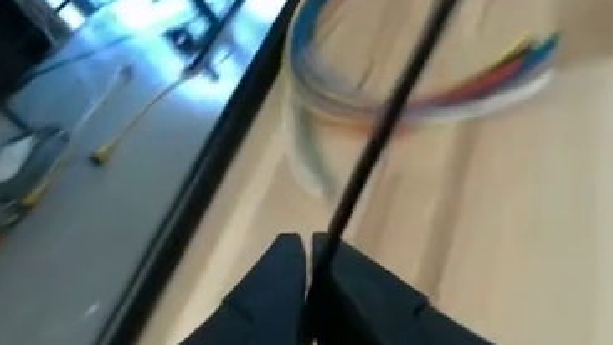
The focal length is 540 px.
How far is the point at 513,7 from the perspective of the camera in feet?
1.274

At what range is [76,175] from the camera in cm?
273.4

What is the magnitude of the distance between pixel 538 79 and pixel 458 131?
5.3 cm

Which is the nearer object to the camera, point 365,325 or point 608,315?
point 365,325

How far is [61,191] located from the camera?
8.814ft

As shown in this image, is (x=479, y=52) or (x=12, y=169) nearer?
(x=479, y=52)

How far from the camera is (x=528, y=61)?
326mm

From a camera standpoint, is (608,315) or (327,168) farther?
(327,168)

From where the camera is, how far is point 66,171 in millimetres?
2834

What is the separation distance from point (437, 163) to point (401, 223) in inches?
1.76

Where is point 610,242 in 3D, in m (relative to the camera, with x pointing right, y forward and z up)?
(0.128, 0.244, -0.030)

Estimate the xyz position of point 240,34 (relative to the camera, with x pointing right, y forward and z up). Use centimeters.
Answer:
(-35.7, 284.9, 73.1)

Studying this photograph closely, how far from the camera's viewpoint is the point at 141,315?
0.358 metres

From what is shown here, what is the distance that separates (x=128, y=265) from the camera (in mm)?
1926

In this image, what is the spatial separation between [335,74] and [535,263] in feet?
0.791

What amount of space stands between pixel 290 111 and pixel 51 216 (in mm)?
2459

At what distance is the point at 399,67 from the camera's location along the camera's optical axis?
410 millimetres
